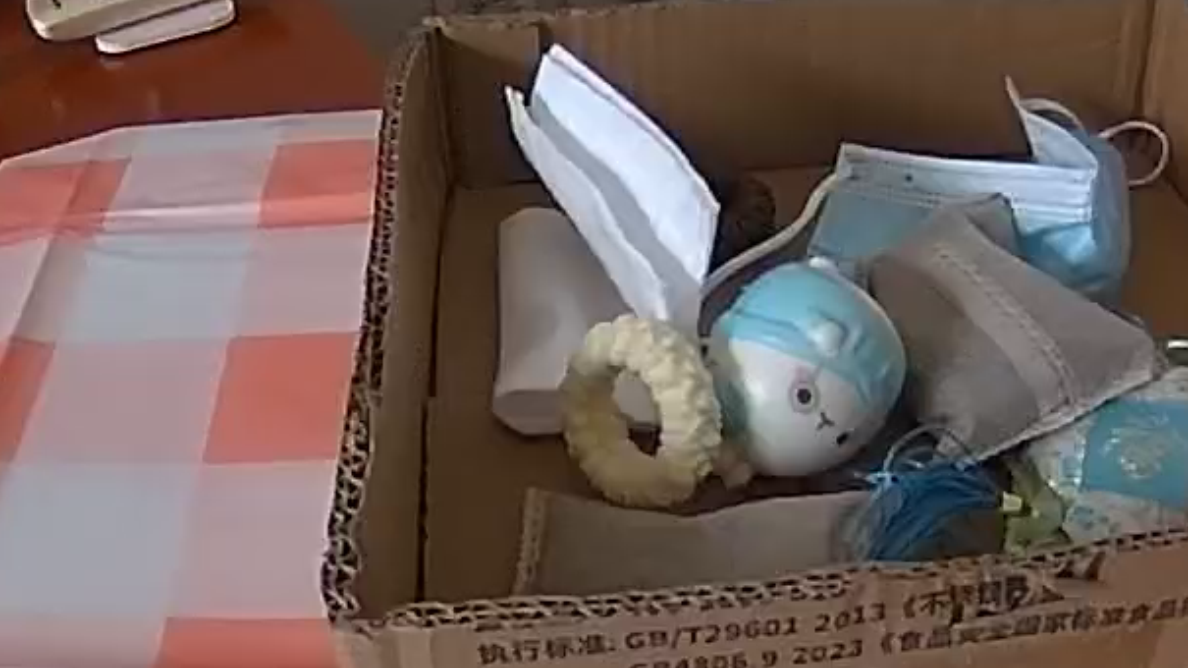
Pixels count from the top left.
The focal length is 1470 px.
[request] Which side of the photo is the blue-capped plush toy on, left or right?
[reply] Right
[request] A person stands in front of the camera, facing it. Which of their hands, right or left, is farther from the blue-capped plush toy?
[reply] Right
